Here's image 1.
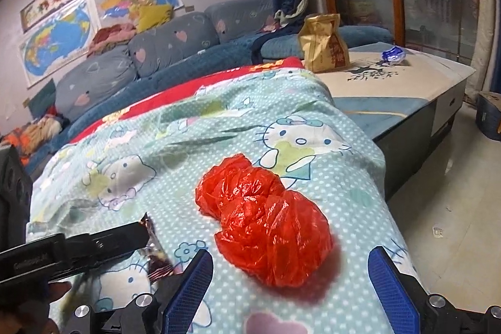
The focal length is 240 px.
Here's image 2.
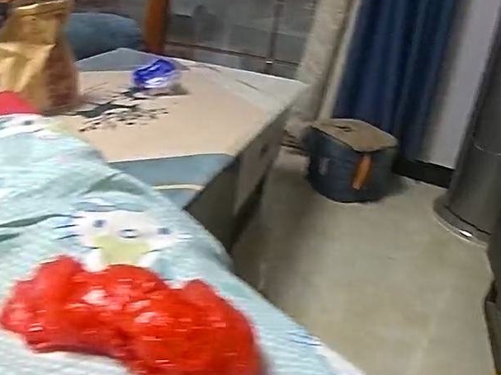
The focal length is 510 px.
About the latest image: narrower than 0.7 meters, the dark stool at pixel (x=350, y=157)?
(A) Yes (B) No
A
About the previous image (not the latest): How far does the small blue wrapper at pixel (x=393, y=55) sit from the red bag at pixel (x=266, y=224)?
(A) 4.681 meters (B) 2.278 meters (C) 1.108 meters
C
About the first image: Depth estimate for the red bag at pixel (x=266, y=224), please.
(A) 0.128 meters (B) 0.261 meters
A
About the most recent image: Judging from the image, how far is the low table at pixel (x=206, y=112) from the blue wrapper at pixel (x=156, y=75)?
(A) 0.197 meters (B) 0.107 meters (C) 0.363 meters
A
